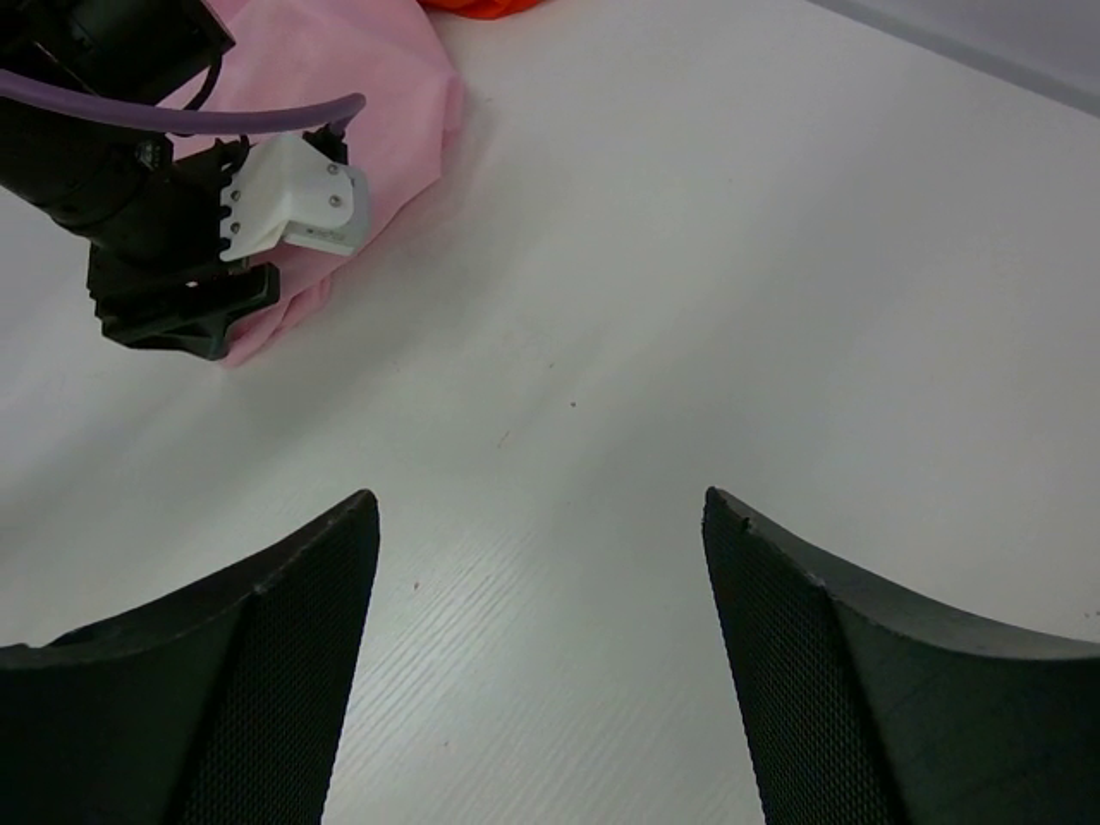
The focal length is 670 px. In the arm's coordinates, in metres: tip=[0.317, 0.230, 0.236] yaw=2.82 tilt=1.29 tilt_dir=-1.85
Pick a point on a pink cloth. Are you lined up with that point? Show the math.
Pink cloth: at (303, 50)
Spot straight below the gripper: (603, 625)
Gap right in the picture ≈ -0.185 m
Gap up in the picture ≈ 0.368 m
Picture right, in the arm's axes = (cos(yaw), sin(yaw)) = (cos(2.82), sin(2.82)) = (-0.949, 0.316)
Picture up, in the arm's axes = (-sin(yaw), cos(yaw)) = (-0.316, -0.949)
Move = gap right · picture right + gap up · picture up = -0.185 · (-0.949, 0.316) + 0.368 · (-0.316, -0.949) = (0.059, -0.408) m
Target = tip + move = (0.317, 0.230) + (0.059, -0.408) = (0.376, -0.178) m
Distance to move = √(0.059² + (-0.408)²) = 0.412 m
Lined up (within 0.02 m)? 0.412 ≥ 0.02, so no
